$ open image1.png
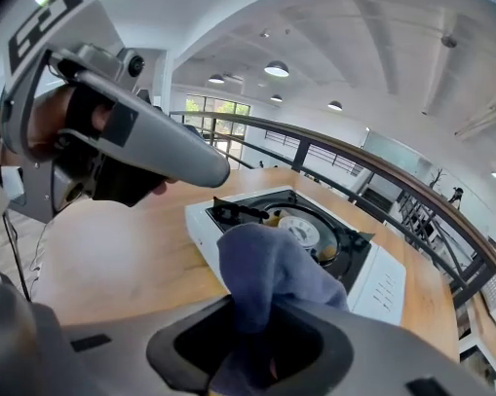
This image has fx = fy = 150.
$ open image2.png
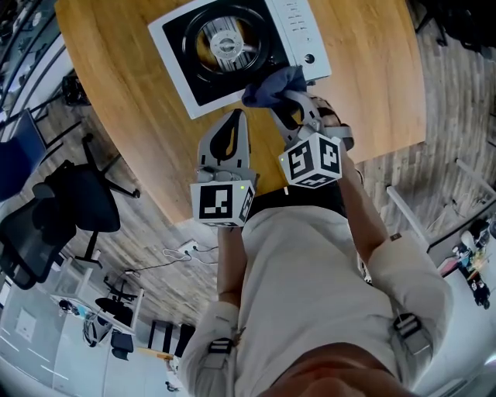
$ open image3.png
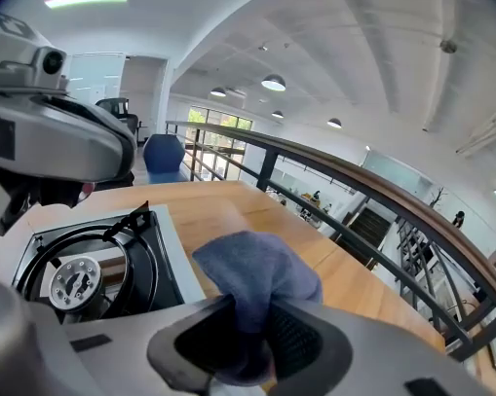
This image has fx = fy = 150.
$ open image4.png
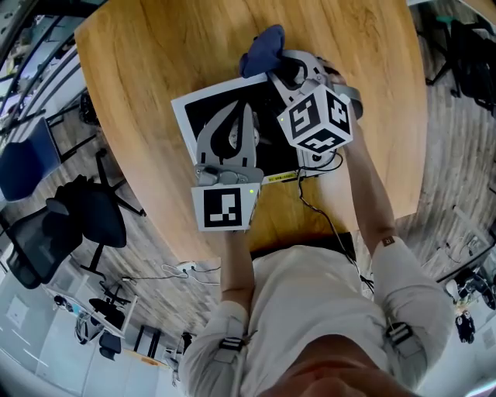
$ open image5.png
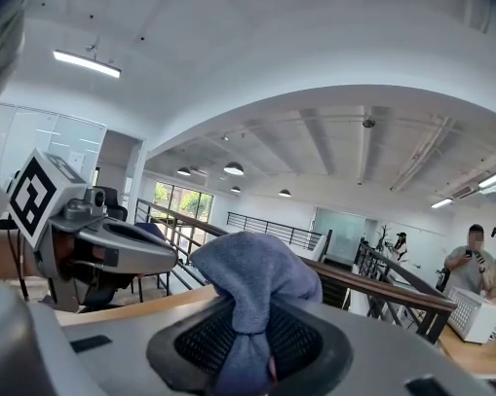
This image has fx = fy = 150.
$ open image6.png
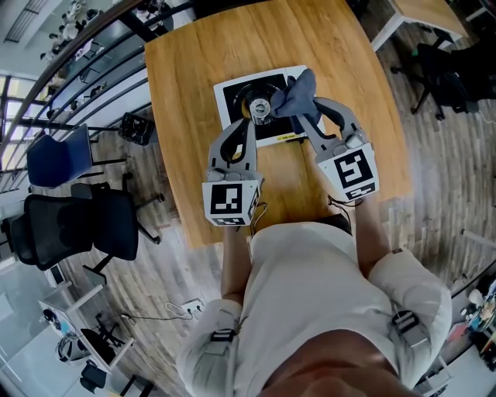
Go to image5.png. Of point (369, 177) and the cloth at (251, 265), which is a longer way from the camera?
Point (369, 177)
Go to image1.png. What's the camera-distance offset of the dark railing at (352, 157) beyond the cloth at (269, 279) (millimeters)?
About 568 millimeters
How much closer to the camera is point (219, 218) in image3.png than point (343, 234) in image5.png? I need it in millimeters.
4947 millimeters
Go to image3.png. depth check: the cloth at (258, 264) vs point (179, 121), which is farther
Point (179, 121)
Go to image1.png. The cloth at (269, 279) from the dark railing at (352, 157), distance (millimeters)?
About 813 millimeters
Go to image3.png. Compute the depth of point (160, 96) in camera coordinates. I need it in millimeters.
About 2573 millimeters
